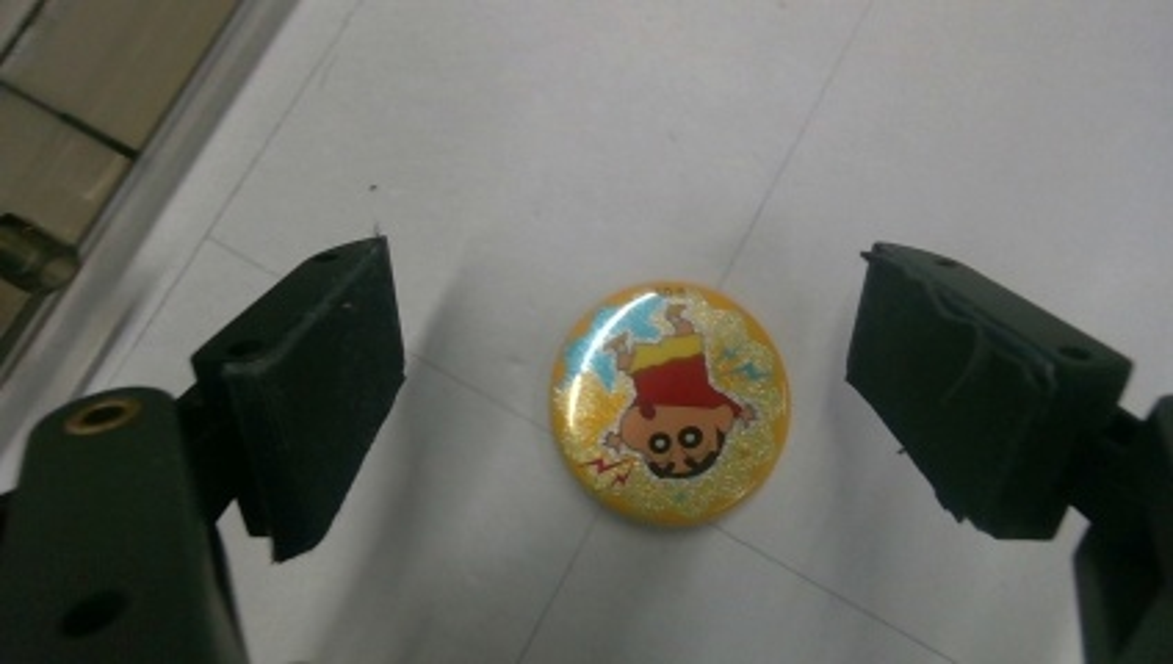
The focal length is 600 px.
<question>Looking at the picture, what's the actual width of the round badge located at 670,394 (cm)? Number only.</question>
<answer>4.3</answer>
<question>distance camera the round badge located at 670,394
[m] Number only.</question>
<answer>0.108</answer>
